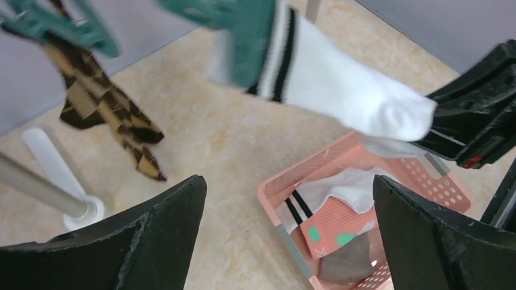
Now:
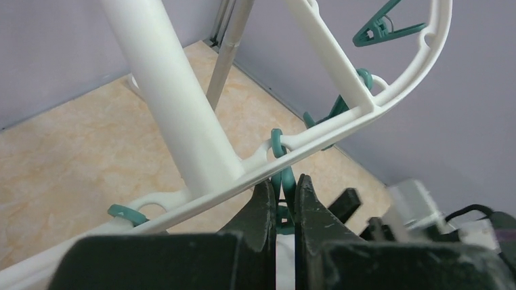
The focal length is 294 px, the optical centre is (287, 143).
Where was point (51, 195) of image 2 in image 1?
[194, 90]
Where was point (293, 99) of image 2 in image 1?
[401, 19]
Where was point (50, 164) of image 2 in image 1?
[193, 69]
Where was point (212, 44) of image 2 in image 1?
out of view
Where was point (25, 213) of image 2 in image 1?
[179, 100]
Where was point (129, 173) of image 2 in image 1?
hidden
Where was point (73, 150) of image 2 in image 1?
[207, 60]
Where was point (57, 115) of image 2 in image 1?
[196, 35]
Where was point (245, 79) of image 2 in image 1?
[350, 1]
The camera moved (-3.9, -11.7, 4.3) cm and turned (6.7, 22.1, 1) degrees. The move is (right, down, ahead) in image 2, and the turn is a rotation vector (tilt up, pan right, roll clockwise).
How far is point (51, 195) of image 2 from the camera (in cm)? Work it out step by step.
In image 1: (194, 90)
Lens distortion: small
With the camera's turn undone = (194, 90) rotated by (-6.7, -22.1, -1) degrees = (45, 120)
Disparity in y = 120 - 195 = -75 px
Pixels from centre = 120 - 143 = -23 px
Depth = (focal length * move down - pixels from centre * move ahead) / disparity = (294 * (-11.7) - (-23) * 4.3) / (-75) = (-3439.8 - (-98.9)) / (-75) = -3340.9 / (-75) = 44.5 cm
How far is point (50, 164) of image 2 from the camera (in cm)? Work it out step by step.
In image 1: (193, 69)
Lens distortion: small
With the camera's turn undone = (193, 69) rotated by (-6.7, -22.1, -1) degrees = (45, 95)
Disparity in y = 95 - 164 = -69 px
Pixels from centre = 95 - 143 = -48 px
Depth = (focal length * move down - pixels from centre * move ahead) / disparity = (294 * (-11.7) - (-48) * 4.3) / (-69) = (-3439.8 - (-206.4)) / (-69) = -3233.4 / (-69) = 46.9 cm
